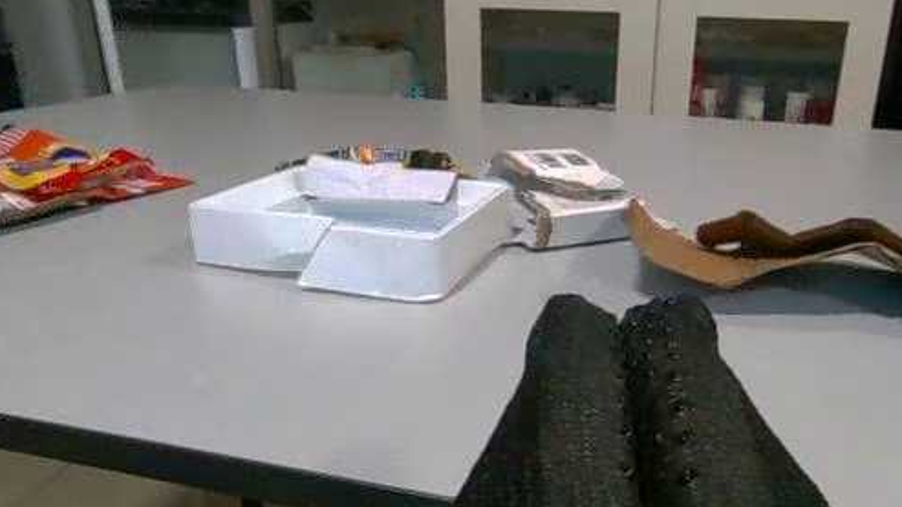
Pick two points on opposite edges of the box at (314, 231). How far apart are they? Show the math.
Actual size ≈ 16.5 cm
Opposite edges: (191, 224), (500, 244)
Apparent size = √((500 - 191)² + (244 - 224)²) = 310 px
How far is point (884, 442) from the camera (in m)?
0.267
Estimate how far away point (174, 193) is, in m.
0.527
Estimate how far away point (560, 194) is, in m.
0.465
